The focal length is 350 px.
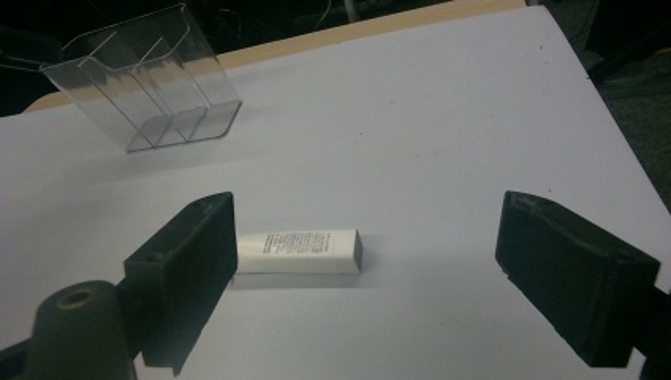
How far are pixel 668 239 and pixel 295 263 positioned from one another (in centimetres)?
18.0

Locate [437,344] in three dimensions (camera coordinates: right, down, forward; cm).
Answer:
(4.8, 7.2, 15.9)

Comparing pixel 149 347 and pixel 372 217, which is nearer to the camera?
pixel 149 347

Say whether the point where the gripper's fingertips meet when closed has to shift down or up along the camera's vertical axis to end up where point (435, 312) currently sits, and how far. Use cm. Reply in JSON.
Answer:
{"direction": "down", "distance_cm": 5.4}

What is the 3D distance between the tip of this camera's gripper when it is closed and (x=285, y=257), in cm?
9.0

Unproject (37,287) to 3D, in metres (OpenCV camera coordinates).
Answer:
(-0.231, 0.076, 0.265)

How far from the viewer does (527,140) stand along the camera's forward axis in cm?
21.9

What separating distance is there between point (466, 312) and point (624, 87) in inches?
49.94

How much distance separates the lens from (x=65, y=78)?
28.8 cm

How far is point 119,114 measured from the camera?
0.314 m

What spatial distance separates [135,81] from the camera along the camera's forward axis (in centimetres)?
28.4

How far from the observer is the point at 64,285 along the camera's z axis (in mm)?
257

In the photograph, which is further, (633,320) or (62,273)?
(62,273)

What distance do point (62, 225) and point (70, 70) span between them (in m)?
0.137

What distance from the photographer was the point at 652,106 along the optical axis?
0.980m

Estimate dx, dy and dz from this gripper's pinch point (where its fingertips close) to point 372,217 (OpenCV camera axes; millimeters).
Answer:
(15, 11, 103)

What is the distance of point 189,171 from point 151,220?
53mm

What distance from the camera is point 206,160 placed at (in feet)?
1.008

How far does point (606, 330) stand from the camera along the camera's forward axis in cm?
6.5

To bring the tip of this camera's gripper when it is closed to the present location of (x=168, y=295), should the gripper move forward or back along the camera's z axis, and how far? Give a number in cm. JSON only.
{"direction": "back", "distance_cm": 5.0}

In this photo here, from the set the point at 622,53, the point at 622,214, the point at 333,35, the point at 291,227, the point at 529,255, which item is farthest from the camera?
the point at 622,53

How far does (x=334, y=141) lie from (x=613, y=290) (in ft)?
0.734

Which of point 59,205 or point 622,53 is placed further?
point 622,53

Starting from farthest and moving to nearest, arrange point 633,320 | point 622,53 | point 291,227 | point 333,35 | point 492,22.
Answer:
point 622,53 > point 333,35 > point 492,22 > point 291,227 > point 633,320

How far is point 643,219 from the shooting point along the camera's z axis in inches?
6.58

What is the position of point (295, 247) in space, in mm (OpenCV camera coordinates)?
(-22, 32, 190)

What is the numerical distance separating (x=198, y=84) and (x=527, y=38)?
287 mm
